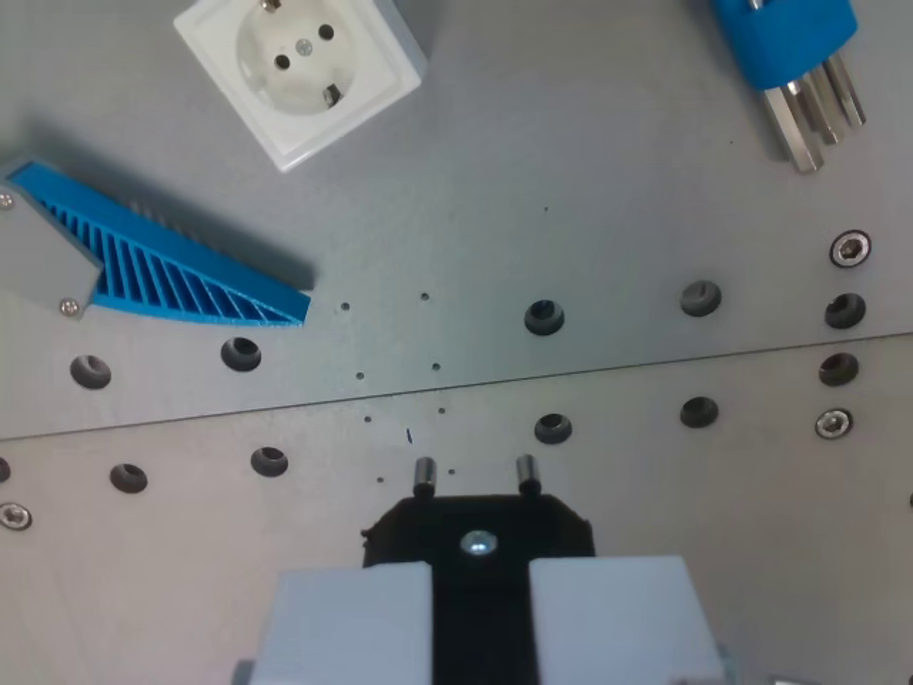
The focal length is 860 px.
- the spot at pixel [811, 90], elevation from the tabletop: 20 millimetres
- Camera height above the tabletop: 357 millimetres
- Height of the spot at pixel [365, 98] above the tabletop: 51 millimetres
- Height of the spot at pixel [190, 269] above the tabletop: 34 millimetres
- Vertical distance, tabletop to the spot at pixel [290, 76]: 35 millimetres
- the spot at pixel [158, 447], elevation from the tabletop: 0 millimetres
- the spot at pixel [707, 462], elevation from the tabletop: 0 millimetres
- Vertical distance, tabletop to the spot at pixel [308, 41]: 34 millimetres
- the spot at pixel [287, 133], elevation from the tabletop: 51 millimetres
